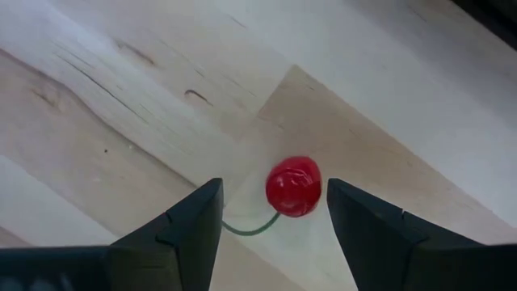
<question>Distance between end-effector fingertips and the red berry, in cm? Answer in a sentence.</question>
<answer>Measured at the fingertips, my distance to the red berry is 0.4 centimeters.</answer>
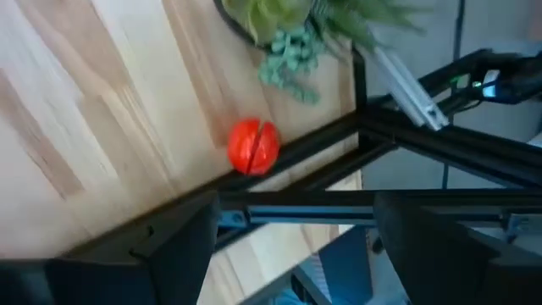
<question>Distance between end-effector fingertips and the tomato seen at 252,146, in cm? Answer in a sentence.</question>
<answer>Measured at the fingertips, my distance to the tomato seen at 252,146 is 17.6 centimeters.</answer>
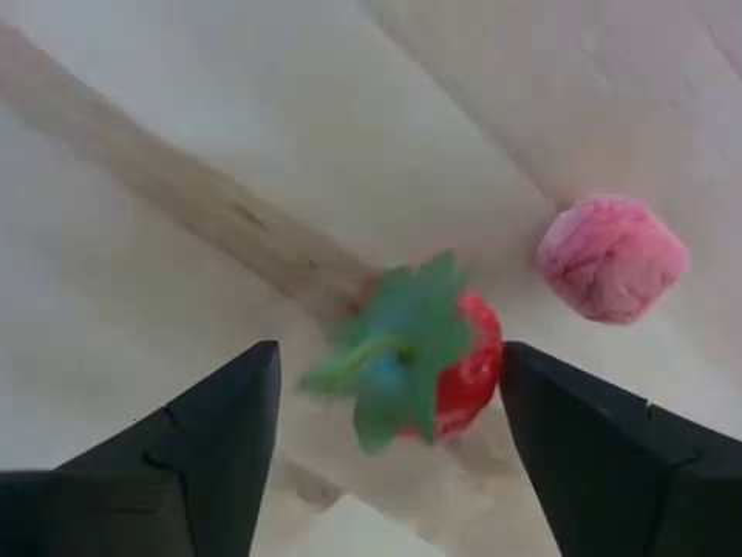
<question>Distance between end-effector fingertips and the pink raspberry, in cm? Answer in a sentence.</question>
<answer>Measured at the fingertips, my distance to the pink raspberry is 4.6 centimeters.</answer>
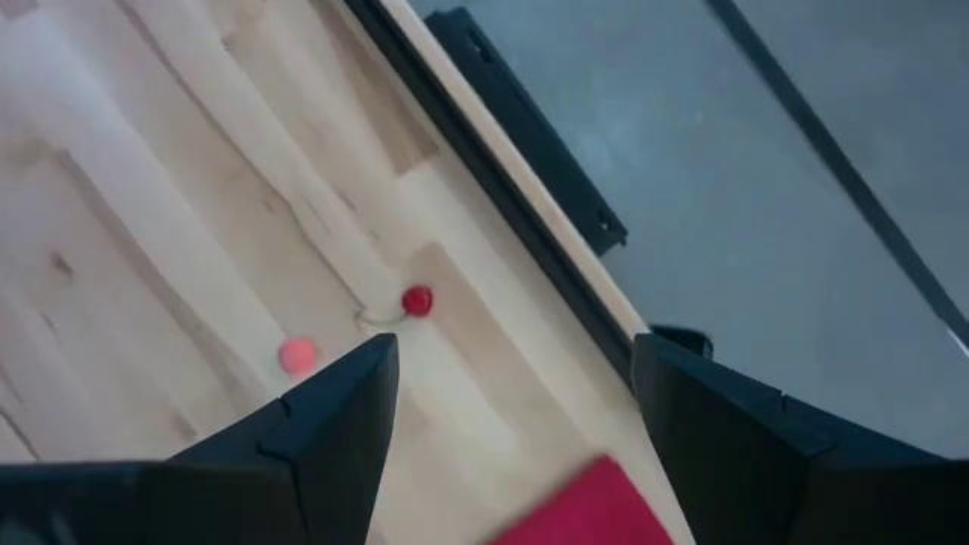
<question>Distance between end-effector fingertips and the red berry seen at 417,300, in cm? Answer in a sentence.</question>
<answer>Measured at the fingertips, my distance to the red berry seen at 417,300 is 26.5 centimeters.</answer>
